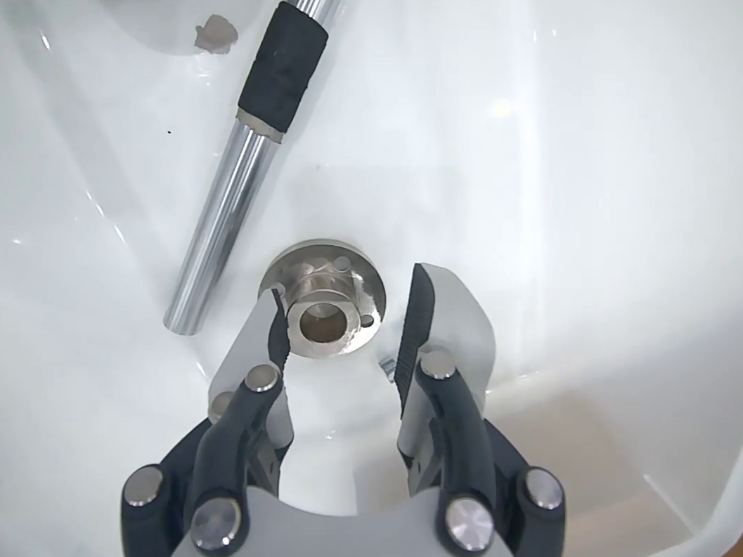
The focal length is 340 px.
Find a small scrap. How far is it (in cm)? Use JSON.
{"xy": [217, 34], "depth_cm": 11.5}
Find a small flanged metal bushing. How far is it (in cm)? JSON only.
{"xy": [322, 315], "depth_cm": 14.3}
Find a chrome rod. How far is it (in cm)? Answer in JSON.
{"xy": [247, 137], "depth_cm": 11.8}
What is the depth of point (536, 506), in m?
0.064
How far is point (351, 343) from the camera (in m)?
0.147
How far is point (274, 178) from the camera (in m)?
0.137
